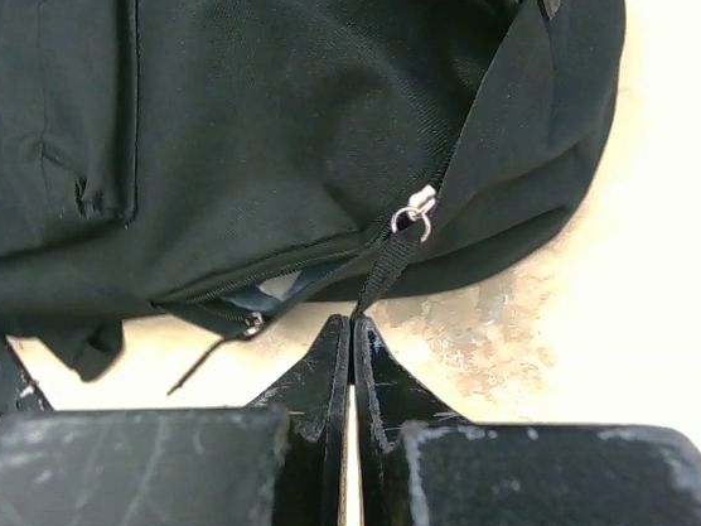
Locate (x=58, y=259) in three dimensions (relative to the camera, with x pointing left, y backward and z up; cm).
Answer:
(14.0, -23.8, 0.2)

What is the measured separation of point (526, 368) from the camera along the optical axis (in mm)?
220

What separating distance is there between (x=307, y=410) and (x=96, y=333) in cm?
27.7

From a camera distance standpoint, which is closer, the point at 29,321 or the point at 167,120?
the point at 167,120

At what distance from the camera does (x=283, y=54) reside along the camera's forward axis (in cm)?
18.6

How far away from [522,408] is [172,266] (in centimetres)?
16.7

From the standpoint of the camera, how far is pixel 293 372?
0.321ft

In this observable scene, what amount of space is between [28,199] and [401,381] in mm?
213

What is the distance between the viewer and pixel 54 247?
237 mm

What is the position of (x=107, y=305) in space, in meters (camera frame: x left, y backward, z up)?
(0.120, -0.245, -0.021)

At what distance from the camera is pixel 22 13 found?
0.230m

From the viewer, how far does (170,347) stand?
11.52 inches

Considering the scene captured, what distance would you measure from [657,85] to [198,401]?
0.287 metres

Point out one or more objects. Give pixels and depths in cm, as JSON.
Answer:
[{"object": "black zip pull strap", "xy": [385, 266], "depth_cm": 14.3}, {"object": "zip slider", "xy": [414, 213], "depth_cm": 14.7}]

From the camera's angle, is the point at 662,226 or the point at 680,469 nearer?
the point at 680,469

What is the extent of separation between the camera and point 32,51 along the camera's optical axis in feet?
0.737

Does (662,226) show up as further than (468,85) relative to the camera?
Yes

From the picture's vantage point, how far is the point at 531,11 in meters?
0.158
